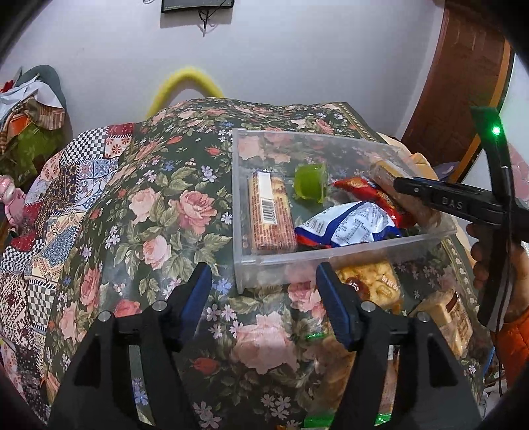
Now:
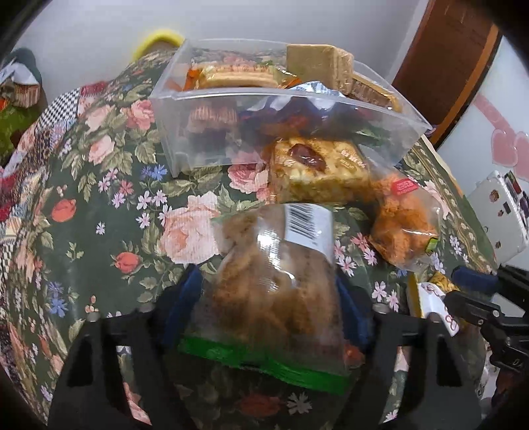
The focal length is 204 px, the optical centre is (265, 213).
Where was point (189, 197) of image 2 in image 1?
[257, 316]
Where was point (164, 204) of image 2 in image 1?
[235, 320]
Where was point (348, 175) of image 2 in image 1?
[386, 300]
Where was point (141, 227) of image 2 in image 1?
[214, 337]
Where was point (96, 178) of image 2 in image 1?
[159, 285]
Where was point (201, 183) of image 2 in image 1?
[266, 303]
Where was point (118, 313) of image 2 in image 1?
[202, 402]
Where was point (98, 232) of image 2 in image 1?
hidden
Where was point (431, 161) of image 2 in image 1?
[452, 241]
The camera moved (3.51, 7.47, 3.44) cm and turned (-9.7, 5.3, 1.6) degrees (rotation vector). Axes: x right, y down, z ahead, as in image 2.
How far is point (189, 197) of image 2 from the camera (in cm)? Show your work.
In image 1: (257, 316)
Lens distortion: too large to triangulate
Depth ≈ 14.5 cm
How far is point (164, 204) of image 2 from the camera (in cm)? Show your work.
In image 1: (235, 320)
Lens distortion: too large to triangulate
Depth ≈ 14.0 cm
